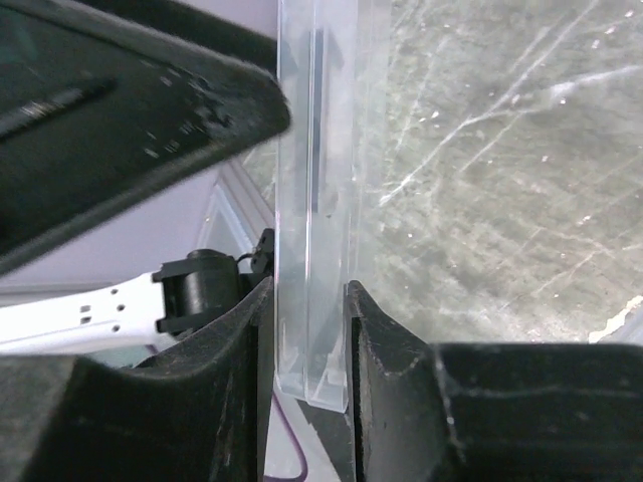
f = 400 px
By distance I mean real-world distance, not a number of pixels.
* **Euclidean point column 422, row 203–point column 408, row 341:** 0.260m
* **est. distance point column 625, row 28 to point column 72, row 218:** 0.288m
* **sensor-to-point column 393, row 110 distance:** 0.361m
* **sensor-to-point column 625, row 28 distance:** 0.224m
* **deeper object, point column 553, row 97 vs point column 422, row 203:** Point column 422, row 203
* **point column 72, row 218 camera depth:** 0.081m
